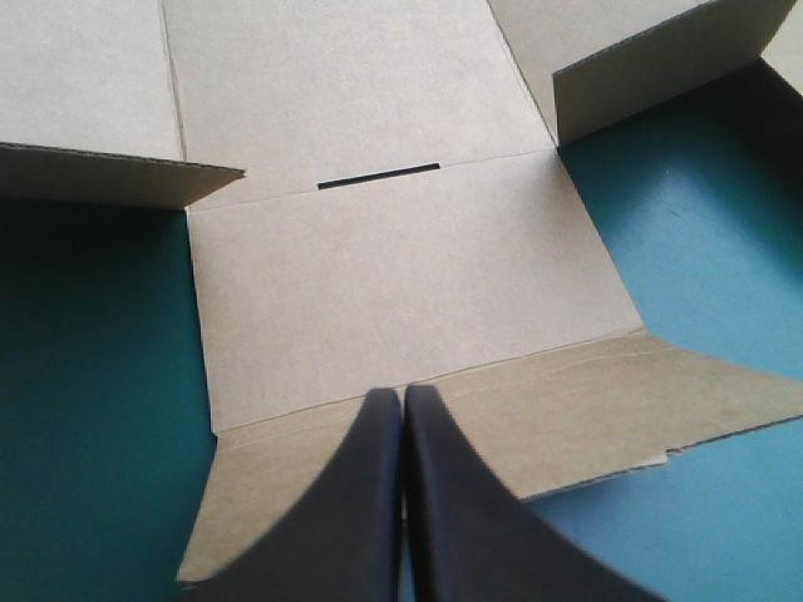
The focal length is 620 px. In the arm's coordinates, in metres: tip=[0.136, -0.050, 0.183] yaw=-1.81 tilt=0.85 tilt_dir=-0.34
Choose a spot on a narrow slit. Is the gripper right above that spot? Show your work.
Narrow slit: pixel (430, 166)
Going straight down, the gripper lands at: (367, 511)
Offset right in the image ≈ 0.031 m
Offset up in the image ≈ 0.155 m
Image right, in the arm's axes = (cos(yaw), sin(yaw)) = (cos(-1.81), sin(-1.81)) = (-0.237, -0.972)
Image up, in the arm's axes = (-sin(yaw), cos(yaw)) = (0.972, -0.237)
Move = offset right * image right + offset up * image up = 0.031 * (-0.237, -0.972) + 0.155 * (0.972, -0.237) = (0.143, -0.067) m
Target = tip + move = (0.136, -0.050) + (0.143, -0.067) = (0.279, -0.117) m
Distance to move = sqrt(0.143^2 + (-0.067)^2) = 0.158 m
Lined up (within 0.02 m)? 0.158 >= 0.02, so no
